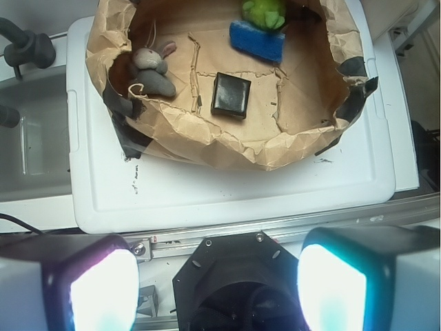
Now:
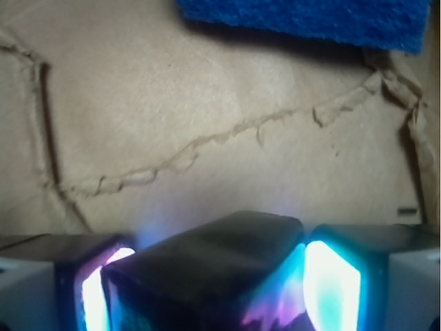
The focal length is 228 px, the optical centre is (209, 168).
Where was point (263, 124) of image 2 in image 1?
[242, 72]
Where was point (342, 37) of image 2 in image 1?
[262, 56]
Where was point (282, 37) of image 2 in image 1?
[253, 54]
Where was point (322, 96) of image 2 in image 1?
[259, 70]
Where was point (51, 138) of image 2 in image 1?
[196, 62]
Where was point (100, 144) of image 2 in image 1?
[206, 66]
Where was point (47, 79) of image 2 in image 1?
[199, 49]
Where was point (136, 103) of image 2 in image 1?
[216, 60]
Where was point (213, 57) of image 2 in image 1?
[236, 55]
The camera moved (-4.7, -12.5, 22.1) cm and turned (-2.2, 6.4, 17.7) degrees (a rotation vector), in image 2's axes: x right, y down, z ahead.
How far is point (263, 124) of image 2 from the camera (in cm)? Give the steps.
Match in image 1: (242, 72)
Lens distortion: small
Corrected for the turn = (242, 72) rotated by (2.2, -6.4, -17.7) degrees = (185, 60)
Parallax in x = 185 - 263 = -78 px
Pixels from centre = 185 - 209 = -24 px
Depth = (focal length × move right - pixels from centre × move ahead) / parallax = (228 × (-4.7) - (-24) × 22.1) / (-78) = (-1071.6 - (-530.4)) / (-78) = -541.2 / (-78) = 6.9 cm
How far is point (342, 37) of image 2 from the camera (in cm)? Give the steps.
Match in image 1: (262, 56)
Lens distortion: too large to triangulate
Depth ≈ 5.7 cm
